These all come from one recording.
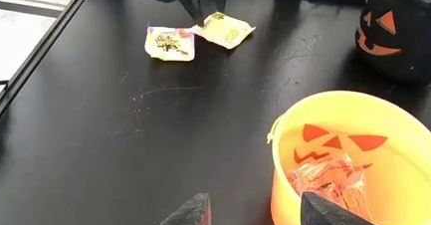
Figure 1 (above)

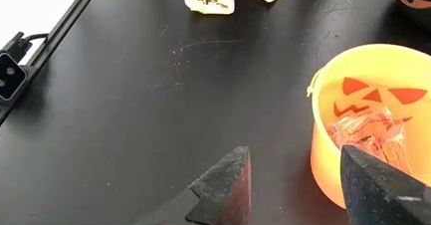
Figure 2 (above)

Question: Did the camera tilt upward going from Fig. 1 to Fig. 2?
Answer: no

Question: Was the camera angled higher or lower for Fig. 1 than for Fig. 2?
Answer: higher

